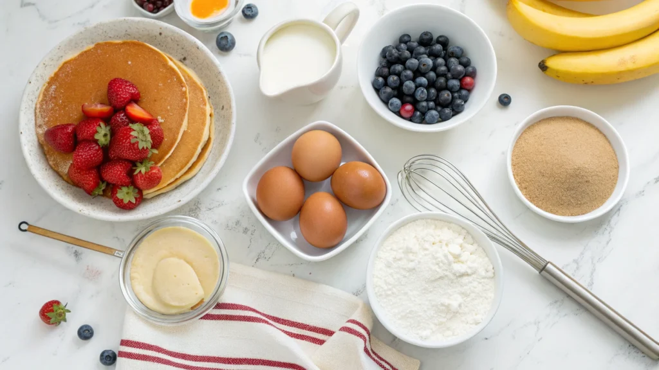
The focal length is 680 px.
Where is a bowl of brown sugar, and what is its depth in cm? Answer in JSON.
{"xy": [568, 163], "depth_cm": 71.9}
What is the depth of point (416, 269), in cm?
69.2
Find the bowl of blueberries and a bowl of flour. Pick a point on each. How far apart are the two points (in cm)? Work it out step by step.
Bowl of blueberries: pixel (426, 67), depth ≈ 71.7 cm
Bowl of flour: pixel (434, 279), depth ≈ 68.9 cm
Gap in the image plane ≈ 21.9 cm
Depth gap = 71.7 - 68.9 = 2.8 cm
Total distance = √(gap in the image plane² + depth gap²) = √(21.9² + 2.8²) = 22.1 cm
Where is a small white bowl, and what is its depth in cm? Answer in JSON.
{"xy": [293, 225], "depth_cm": 74.6}
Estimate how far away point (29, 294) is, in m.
0.75
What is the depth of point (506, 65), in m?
0.78
